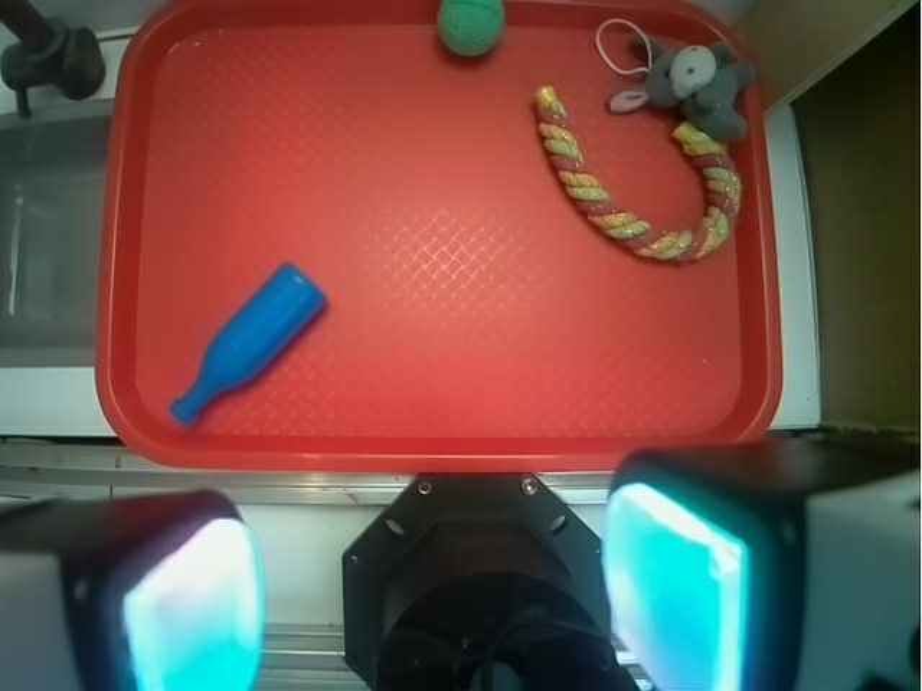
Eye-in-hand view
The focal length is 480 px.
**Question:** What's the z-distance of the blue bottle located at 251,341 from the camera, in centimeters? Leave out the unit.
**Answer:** 27.0

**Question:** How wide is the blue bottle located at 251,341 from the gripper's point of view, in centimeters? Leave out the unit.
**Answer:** 3.3

